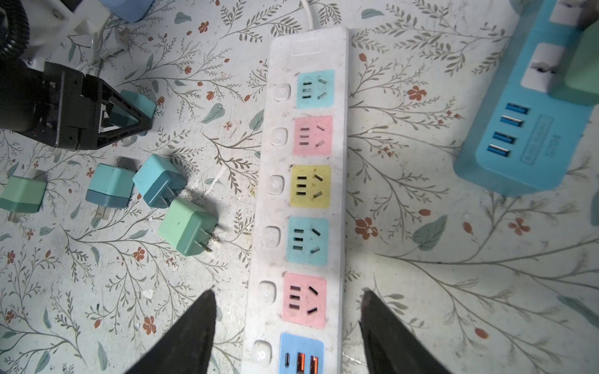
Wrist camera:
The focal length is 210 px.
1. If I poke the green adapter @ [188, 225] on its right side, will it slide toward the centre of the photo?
no
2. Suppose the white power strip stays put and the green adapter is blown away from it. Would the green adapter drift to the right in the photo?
no
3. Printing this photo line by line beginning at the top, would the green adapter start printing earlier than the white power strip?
yes
